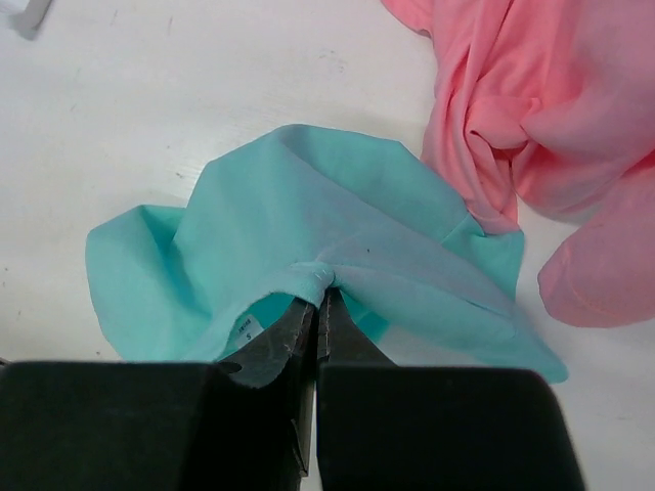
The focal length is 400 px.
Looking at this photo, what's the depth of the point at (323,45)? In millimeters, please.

approximately 372 mm

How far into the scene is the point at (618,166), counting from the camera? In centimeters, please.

approximately 19.3 cm

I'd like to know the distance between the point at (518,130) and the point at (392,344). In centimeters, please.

approximately 19.8 cm

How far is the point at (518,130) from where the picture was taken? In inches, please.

approximately 11.4 in

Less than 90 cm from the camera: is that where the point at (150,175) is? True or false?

true

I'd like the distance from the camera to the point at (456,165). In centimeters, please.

approximately 31.2 cm

